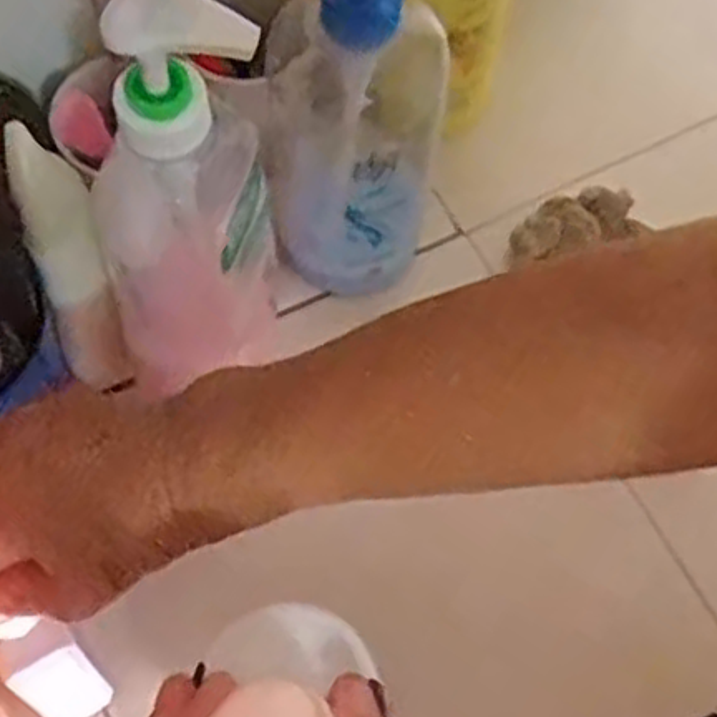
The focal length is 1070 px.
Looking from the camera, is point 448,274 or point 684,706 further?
point 448,274

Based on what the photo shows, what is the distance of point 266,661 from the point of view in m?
0.349

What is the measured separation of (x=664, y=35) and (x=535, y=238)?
205mm

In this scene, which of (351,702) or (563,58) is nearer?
(351,702)

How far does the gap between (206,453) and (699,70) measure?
50.1 centimetres

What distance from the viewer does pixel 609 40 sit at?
2.376 ft

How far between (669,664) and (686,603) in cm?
3.4

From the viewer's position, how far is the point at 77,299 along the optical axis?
518 mm

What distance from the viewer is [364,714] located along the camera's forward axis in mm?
325

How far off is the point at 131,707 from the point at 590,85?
1.622ft

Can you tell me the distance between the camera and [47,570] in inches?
15.52

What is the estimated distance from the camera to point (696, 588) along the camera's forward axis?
1.888ft

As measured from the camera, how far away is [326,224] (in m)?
0.577

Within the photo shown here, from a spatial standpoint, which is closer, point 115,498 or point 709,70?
point 115,498

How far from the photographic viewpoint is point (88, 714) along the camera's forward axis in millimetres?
525

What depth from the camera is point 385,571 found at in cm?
58.3

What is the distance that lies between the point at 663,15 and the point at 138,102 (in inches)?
17.81

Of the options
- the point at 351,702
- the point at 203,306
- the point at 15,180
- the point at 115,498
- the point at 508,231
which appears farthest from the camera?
the point at 508,231

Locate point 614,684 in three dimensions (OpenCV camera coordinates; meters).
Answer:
(0.134, 0.170, 0.561)

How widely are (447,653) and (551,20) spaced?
42.0 cm

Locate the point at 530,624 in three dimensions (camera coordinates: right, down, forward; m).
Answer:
(0.092, 0.143, 0.576)

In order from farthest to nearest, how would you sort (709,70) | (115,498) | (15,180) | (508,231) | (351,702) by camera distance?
1. (709,70)
2. (508,231)
3. (15,180)
4. (115,498)
5. (351,702)

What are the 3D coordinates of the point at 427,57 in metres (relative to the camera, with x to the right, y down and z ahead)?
(0.032, -0.141, 0.499)
